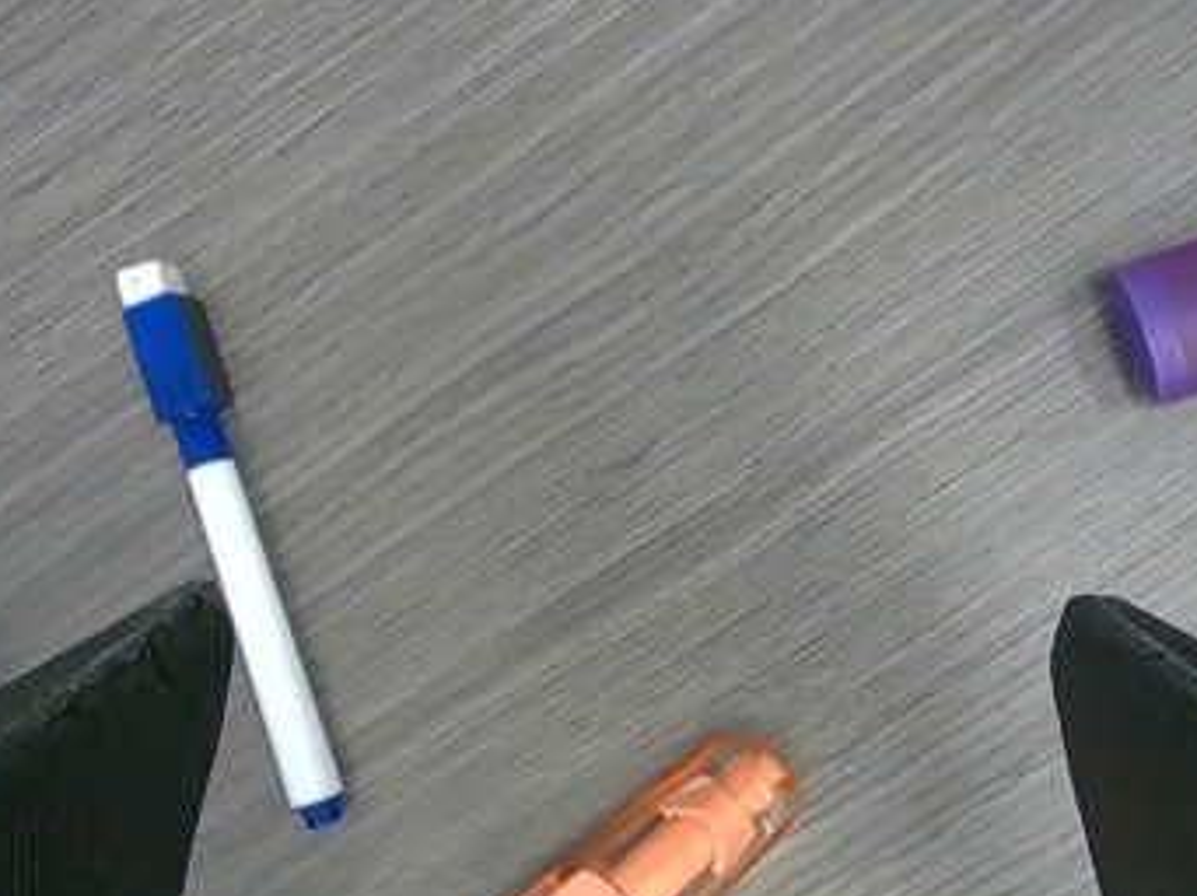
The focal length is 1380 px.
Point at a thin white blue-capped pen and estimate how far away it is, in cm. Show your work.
Location: (173, 337)
Edges: (148, 264), (327, 824)
Apparent size = sqrt((327 - 148)**2 + (824 - 264)**2) = 588 px
True size ~ 11.0 cm
Distance from the camera = focal length * true size / apparent size = 1380 * 11.0 / 588 = 25.8 cm
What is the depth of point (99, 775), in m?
0.11
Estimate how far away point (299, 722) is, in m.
0.25
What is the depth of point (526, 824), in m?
0.26
